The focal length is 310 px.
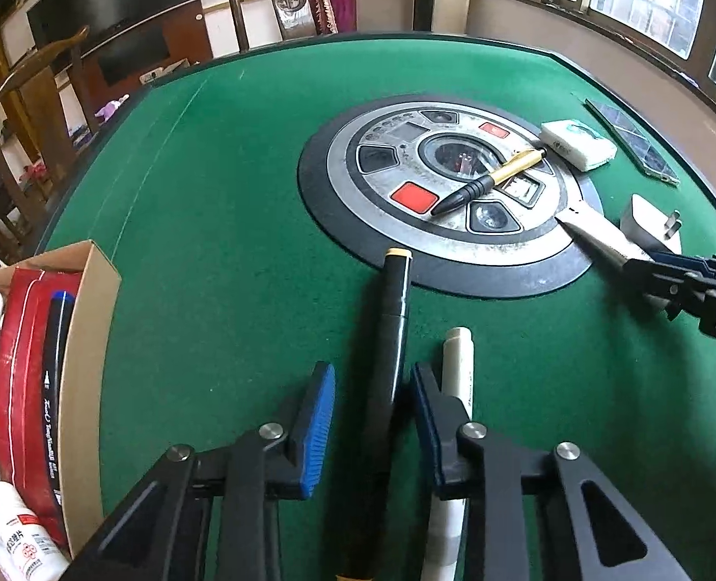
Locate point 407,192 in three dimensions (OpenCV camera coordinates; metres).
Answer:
(0.030, -0.061, 0.185)

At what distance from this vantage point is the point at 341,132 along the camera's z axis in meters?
0.228

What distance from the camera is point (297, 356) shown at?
0.445ft

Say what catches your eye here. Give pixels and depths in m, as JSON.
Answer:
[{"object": "black marker", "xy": [382, 396], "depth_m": 0.115}]

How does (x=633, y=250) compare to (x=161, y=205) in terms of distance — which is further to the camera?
(x=161, y=205)

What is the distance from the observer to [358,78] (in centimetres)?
29.7

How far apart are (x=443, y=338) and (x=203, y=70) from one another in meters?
0.568

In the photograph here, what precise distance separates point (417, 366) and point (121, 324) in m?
0.168

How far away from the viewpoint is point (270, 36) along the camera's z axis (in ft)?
4.822

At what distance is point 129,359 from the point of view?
0.447 ft

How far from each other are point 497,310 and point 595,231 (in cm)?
9.8

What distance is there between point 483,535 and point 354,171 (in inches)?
7.95

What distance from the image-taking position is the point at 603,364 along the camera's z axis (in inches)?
4.77

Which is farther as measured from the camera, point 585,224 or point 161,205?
point 161,205

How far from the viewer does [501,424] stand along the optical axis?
0.374 feet

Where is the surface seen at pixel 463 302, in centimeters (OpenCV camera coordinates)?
(5.1, 0.6, 14.5)

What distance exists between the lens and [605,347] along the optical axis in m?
0.126

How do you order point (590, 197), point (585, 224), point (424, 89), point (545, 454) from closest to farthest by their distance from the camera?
point (545, 454)
point (585, 224)
point (590, 197)
point (424, 89)
